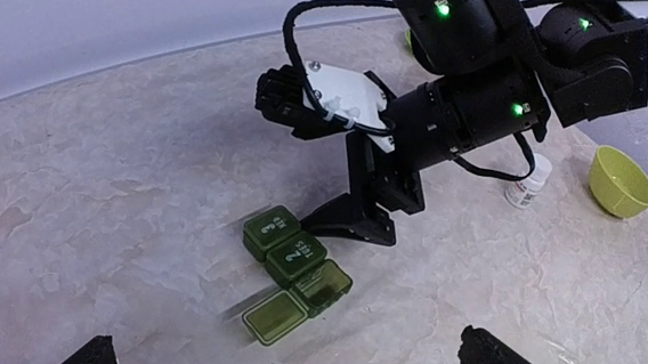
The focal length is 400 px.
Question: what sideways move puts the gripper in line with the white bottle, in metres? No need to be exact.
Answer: 0.26 to the right

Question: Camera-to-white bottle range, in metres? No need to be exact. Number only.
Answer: 0.38

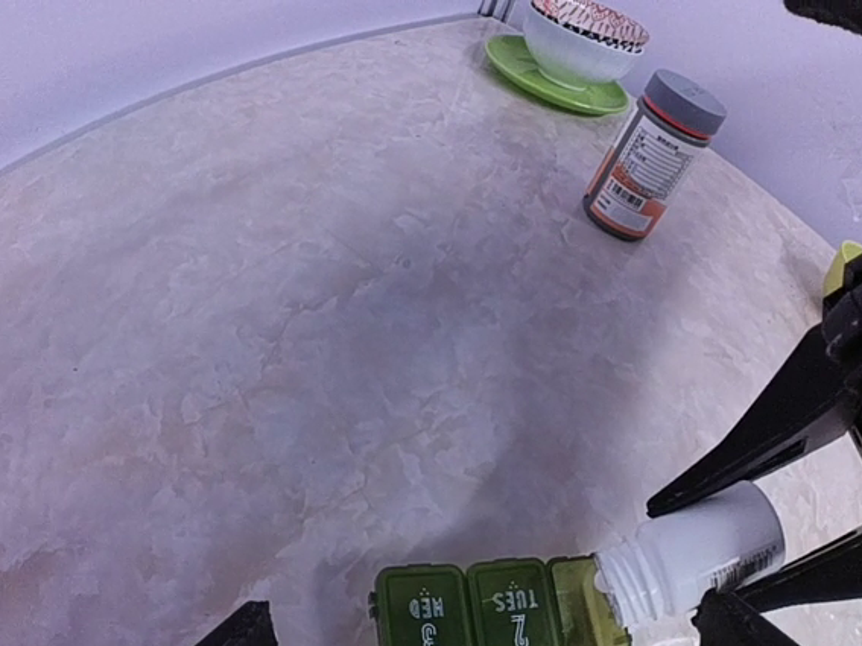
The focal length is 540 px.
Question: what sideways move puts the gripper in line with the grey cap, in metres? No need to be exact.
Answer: 0.11 to the right

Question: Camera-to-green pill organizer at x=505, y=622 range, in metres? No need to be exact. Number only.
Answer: 0.16

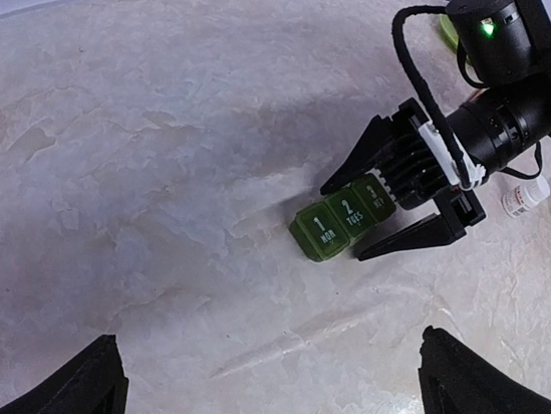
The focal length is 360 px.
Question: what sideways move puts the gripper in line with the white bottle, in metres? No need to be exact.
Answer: 0.30 to the right

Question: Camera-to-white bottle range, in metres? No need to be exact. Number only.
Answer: 0.33

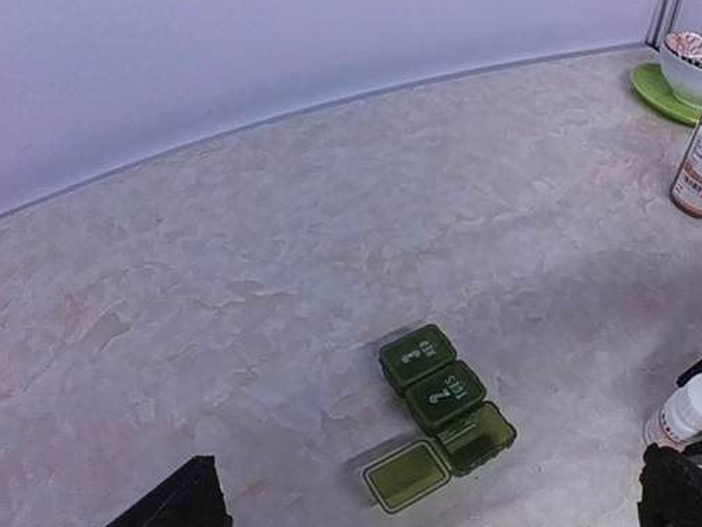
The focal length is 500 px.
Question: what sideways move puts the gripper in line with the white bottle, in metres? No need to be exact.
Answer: 0.14 to the right

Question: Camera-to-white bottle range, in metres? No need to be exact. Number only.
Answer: 0.23

